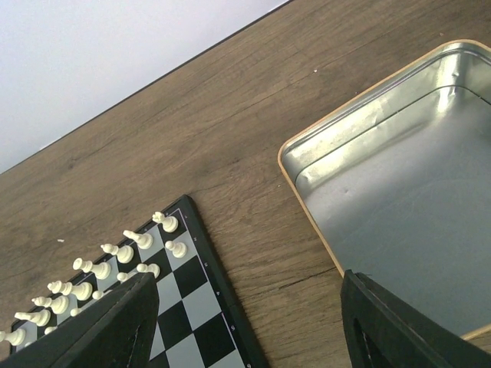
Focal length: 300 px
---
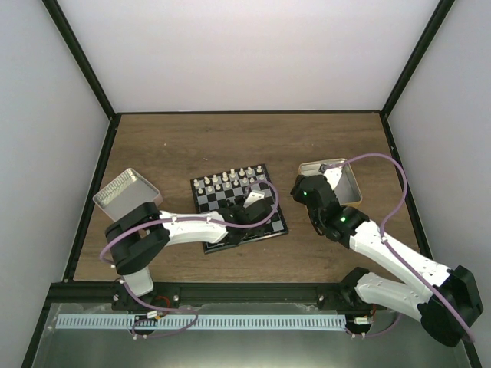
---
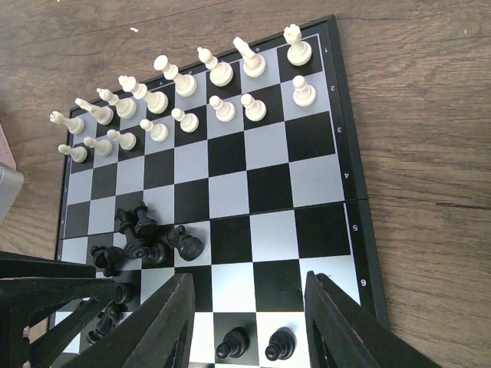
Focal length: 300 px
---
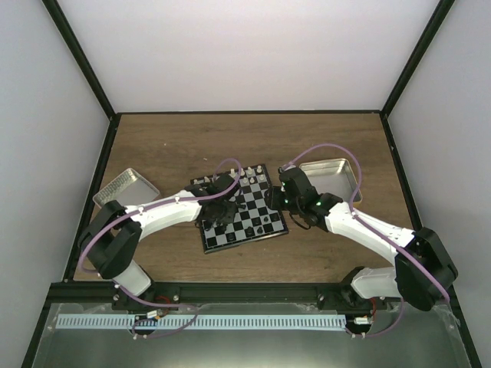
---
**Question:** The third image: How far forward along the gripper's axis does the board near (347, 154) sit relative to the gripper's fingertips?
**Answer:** 111 mm

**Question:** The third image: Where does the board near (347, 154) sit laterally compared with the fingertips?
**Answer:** 63 mm right

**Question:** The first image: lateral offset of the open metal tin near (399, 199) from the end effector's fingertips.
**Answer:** 131 mm right

